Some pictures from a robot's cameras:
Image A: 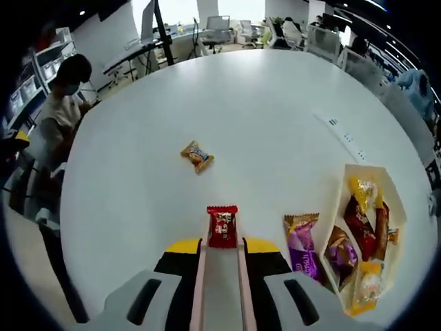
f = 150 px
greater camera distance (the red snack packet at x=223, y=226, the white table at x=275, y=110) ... the white table
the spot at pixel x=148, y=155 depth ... 0.196 metres
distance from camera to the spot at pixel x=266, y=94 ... 0.256 metres
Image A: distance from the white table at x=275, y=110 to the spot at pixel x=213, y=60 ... 0.336 metres
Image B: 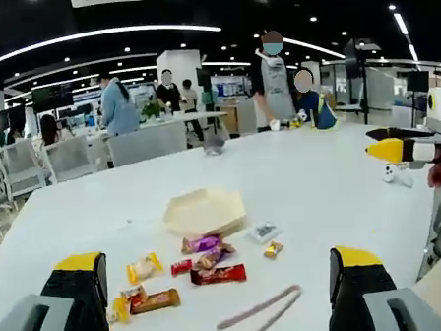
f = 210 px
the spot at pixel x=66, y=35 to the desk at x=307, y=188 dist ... 4.485 metres
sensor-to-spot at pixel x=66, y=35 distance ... 2.542 metres
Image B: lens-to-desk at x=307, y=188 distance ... 0.604 metres
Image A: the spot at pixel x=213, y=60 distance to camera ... 0.388 metres
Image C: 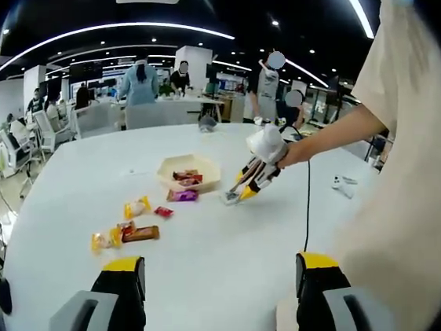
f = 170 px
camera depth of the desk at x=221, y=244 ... 0.322 metres
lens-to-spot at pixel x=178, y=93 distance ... 2.999 metres
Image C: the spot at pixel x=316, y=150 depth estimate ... 0.340 metres
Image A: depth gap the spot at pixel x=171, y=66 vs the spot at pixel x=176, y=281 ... 0.346 metres
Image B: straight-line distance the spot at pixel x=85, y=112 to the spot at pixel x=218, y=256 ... 6.552 metres
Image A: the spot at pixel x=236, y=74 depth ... 0.309 metres
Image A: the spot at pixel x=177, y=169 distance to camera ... 0.180 metres
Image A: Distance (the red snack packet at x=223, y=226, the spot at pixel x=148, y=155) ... 0.150 metres
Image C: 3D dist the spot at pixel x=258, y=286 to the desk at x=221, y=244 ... 0.119 metres
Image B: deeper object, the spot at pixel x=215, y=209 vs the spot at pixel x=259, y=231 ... the spot at pixel x=215, y=209
